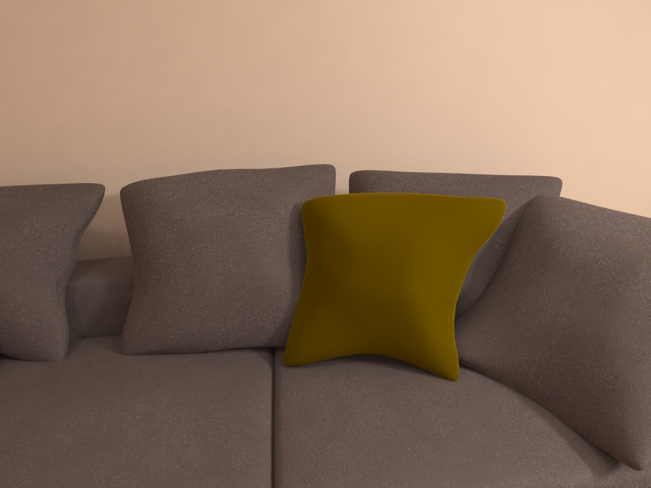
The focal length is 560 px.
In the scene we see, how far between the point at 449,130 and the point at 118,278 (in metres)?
1.49

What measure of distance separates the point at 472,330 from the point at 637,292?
457mm

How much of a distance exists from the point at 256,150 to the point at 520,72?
118cm

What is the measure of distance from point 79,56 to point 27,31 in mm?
205

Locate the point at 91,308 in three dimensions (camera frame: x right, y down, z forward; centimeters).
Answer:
(-86, 24, 208)

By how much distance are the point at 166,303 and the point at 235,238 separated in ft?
1.02

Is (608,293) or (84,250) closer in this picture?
(608,293)

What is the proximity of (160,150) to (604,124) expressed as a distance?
1.94 metres

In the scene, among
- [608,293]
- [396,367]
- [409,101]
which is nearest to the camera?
[608,293]

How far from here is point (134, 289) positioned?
76.8 inches

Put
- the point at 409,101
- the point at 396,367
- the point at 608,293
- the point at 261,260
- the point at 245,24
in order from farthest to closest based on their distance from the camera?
the point at 409,101
the point at 245,24
the point at 261,260
the point at 396,367
the point at 608,293

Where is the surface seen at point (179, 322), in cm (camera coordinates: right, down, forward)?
(-48, 26, 184)

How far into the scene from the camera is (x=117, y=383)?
1.71 metres

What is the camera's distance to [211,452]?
4.59 ft

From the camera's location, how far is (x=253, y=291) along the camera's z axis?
5.96 ft

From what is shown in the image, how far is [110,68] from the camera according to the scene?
2.26 m

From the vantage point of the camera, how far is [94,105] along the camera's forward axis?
2.30 m

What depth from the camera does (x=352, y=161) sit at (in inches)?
96.9

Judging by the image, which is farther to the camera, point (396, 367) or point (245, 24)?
point (245, 24)

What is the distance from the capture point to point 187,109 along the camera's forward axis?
2.33 meters

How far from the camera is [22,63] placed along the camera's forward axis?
2.23 m

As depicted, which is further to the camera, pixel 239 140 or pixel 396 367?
pixel 239 140

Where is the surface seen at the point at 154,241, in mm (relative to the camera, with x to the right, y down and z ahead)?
(-571, -7, 1879)
